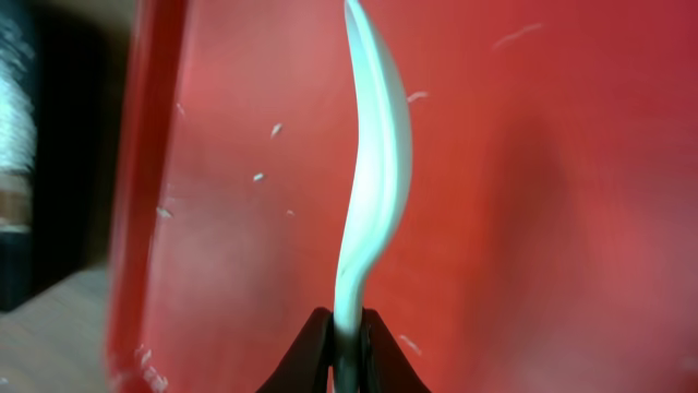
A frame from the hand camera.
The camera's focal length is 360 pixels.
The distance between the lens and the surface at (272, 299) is 20 cm.
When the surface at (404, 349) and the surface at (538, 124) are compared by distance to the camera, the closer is the surface at (538, 124).
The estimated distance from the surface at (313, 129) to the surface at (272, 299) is 10 cm.
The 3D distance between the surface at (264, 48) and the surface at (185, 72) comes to 5 cm.
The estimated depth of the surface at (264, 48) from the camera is 18 cm.
